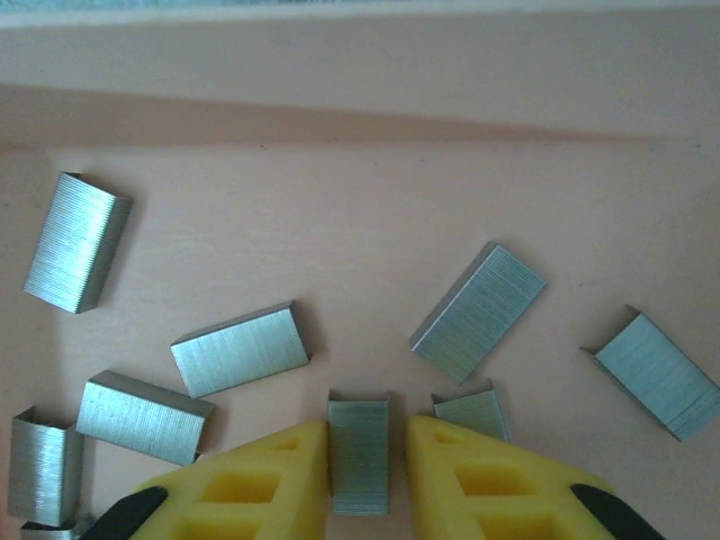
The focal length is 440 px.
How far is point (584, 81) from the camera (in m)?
0.083
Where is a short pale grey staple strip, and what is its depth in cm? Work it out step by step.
Location: (136, 415)
Edges: (83, 398), (200, 436)
Size in the image = sqrt((200 - 83)^2 + (436 - 398)^2) = 123 px
Real size: about 2.6 cm
Depth = focal length * real size / size in the image = 440 * 2.6 / 123 = 9.3 cm
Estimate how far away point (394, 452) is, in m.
0.095
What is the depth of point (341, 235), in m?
0.090
